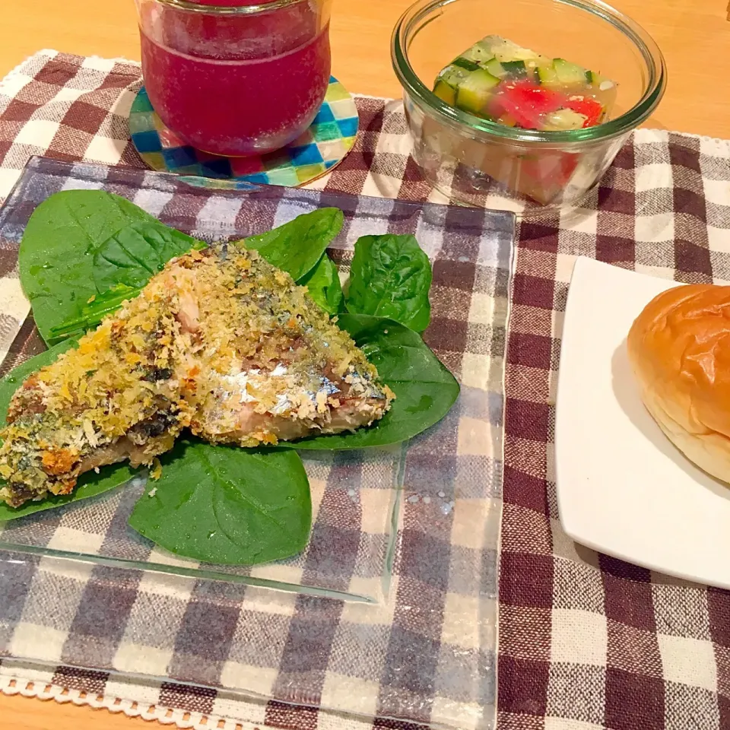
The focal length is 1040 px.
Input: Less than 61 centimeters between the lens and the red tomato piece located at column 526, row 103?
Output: Yes.
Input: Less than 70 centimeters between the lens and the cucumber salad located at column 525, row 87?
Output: Yes.
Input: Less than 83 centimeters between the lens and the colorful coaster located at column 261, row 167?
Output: Yes.
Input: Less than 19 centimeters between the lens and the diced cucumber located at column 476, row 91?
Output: No.
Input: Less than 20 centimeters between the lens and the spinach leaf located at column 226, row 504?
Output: No.
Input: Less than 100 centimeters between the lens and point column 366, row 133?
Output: Yes.
